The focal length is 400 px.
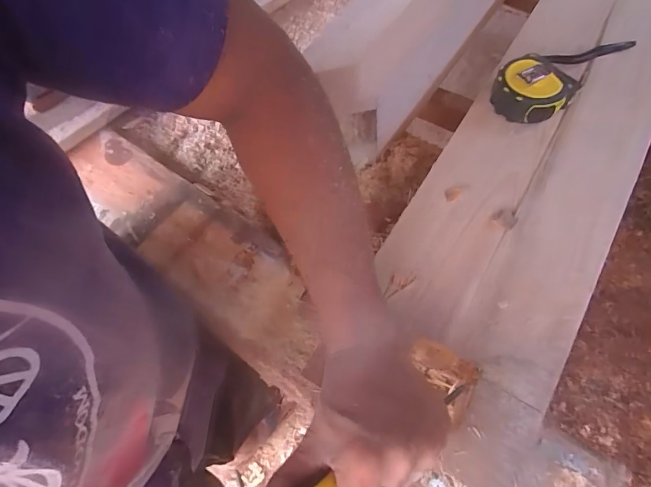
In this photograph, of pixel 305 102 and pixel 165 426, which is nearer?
pixel 305 102

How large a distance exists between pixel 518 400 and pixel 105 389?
11.46 inches

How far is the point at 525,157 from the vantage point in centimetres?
39.5

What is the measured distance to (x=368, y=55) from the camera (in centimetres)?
39.8

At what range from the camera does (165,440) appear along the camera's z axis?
35.0 centimetres

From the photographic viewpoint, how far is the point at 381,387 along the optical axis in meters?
0.26

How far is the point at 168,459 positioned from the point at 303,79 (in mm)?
379

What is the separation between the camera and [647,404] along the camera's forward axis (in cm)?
107.7

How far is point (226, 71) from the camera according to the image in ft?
0.85

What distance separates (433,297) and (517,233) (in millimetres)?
99

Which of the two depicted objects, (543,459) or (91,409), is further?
(543,459)

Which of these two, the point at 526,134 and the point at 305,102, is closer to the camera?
the point at 305,102

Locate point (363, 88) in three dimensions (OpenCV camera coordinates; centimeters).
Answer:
(4.0, -16.4, 42.0)

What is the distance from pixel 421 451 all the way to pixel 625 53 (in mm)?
487

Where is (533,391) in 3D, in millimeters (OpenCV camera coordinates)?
(157, 112, 299)

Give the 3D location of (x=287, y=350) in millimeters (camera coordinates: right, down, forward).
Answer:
(-38, 107, 400)

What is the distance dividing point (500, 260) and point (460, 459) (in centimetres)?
16.3

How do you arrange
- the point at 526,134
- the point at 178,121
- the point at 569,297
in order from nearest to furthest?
the point at 569,297
the point at 526,134
the point at 178,121

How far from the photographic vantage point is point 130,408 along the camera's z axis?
30.7 cm

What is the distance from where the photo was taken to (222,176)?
0.53 metres

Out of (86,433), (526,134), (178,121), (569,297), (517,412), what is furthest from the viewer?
(178,121)

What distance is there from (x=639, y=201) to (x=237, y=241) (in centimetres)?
149.1

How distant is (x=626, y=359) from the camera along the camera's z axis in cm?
113.0
